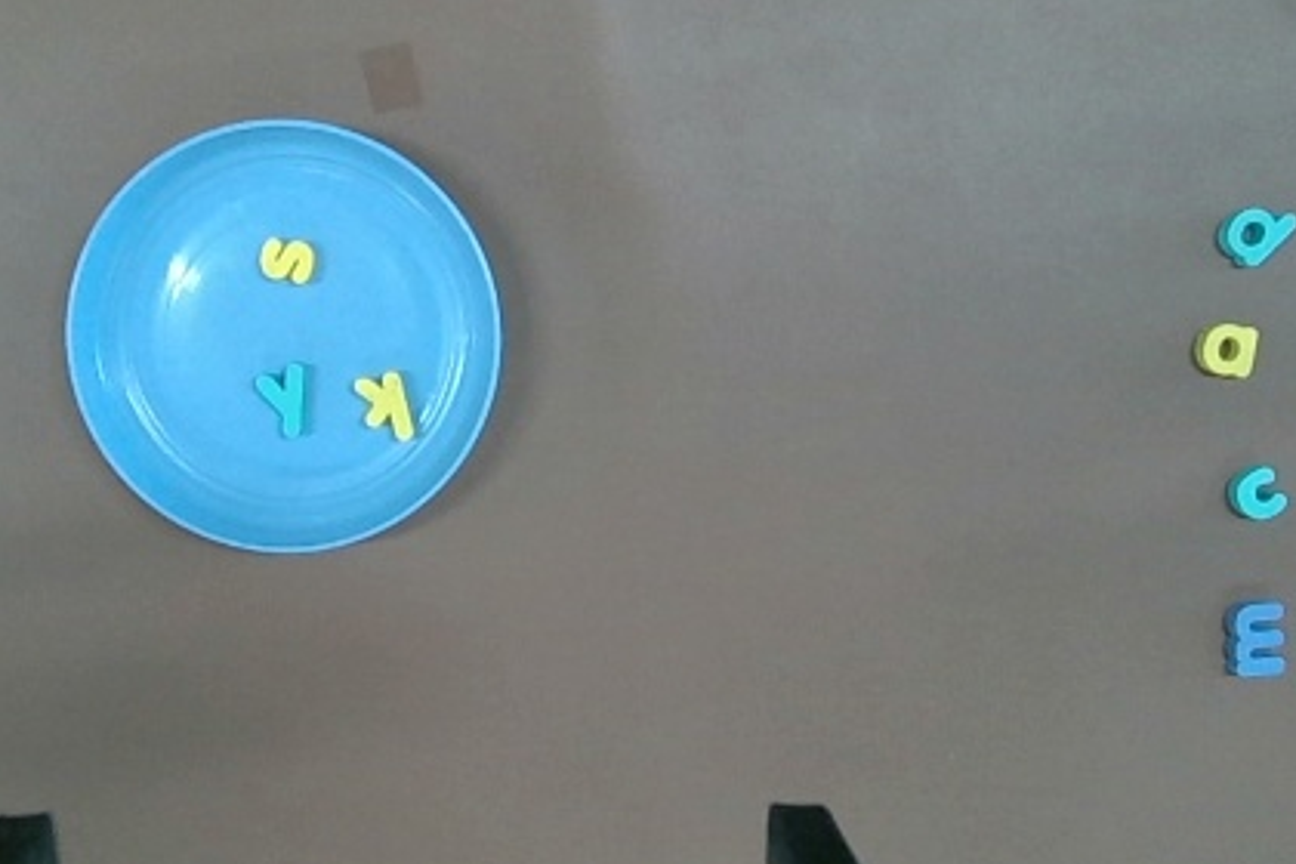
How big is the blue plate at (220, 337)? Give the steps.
Actual span ≈ 19.8 cm
Edge pixels: (69, 336), (501, 336)
Span in the image = 501 − 69 = 432 px
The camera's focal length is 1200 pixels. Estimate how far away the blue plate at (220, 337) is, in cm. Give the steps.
Distance from the camera = focal length × actual span / span in the image = 1200 × 19.8 / 432 = 55.0 cm
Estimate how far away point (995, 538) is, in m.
0.579
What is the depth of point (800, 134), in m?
0.561
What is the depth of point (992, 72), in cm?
55.8
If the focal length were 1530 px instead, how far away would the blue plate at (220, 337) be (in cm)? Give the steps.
Distance from the camera = focal length × actual span / span in the image = 1530 × 19.8 / 432 = 70.1 cm
